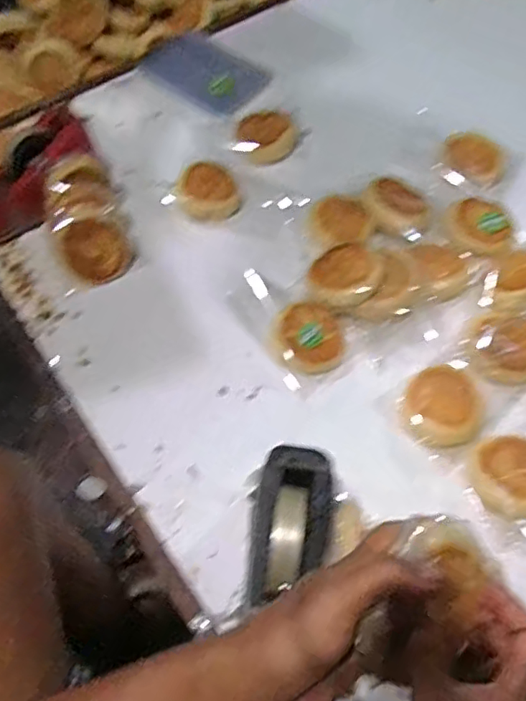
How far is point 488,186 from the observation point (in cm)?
83.6

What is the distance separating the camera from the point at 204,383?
71.4cm

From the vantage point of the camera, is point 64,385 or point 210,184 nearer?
point 64,385

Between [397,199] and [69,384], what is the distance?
0.508 meters

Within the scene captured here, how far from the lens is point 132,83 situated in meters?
0.971

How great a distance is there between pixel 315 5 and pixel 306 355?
0.662 m

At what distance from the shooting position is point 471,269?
0.745 m

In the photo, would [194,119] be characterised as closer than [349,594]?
No

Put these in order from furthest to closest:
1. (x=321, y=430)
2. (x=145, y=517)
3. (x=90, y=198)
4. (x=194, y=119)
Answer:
(x=194, y=119)
(x=90, y=198)
(x=321, y=430)
(x=145, y=517)

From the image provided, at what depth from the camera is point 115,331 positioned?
75.3 cm

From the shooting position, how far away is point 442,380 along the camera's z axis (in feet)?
2.212

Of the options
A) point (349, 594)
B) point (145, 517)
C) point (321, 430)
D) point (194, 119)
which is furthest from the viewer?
point (194, 119)

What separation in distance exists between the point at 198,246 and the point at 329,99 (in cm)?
44.4

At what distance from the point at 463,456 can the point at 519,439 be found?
0.218 ft

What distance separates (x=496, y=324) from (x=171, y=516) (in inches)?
17.82

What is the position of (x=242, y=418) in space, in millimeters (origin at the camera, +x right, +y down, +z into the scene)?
(-24, 83, 689)

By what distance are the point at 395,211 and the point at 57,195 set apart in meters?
0.468

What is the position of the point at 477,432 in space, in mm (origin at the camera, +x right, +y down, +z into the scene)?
(252, 97, 668)

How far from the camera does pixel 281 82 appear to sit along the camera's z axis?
100.7 centimetres

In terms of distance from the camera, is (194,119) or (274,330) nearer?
(274,330)

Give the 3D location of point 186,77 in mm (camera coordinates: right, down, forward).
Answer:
(-135, -483, 1001)

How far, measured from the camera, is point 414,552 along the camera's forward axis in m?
0.315

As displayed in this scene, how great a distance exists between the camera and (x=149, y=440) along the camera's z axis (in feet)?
2.200
